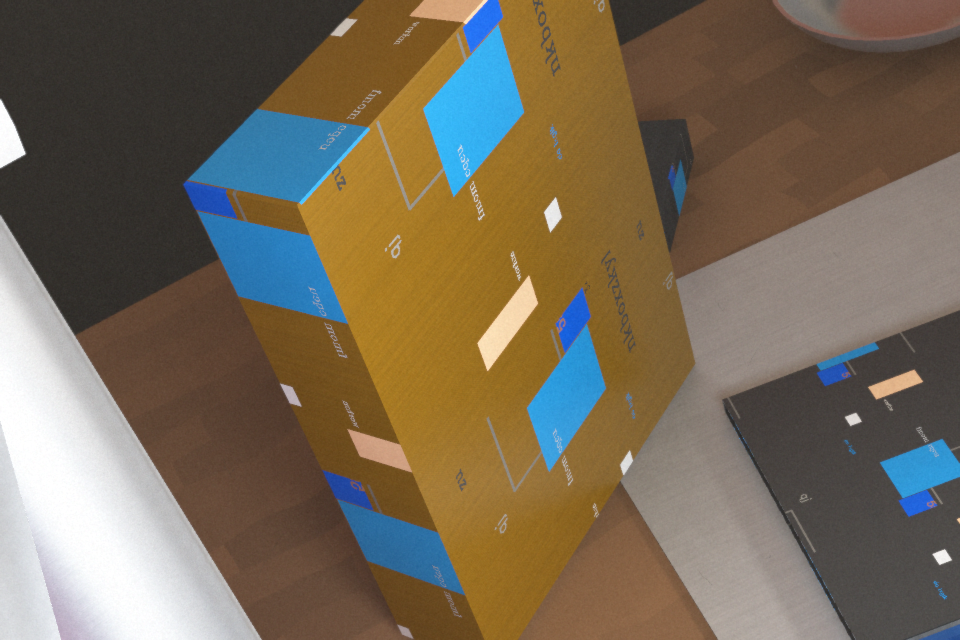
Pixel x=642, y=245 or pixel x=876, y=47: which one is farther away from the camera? The more distant is pixel x=876, y=47.
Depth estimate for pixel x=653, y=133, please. 91.2 centimetres from the camera.
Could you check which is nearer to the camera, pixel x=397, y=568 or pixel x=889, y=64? That's pixel x=397, y=568.
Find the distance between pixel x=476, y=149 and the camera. Its depth is about 60.7 centimetres.
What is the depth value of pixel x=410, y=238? That's 58.3 centimetres.
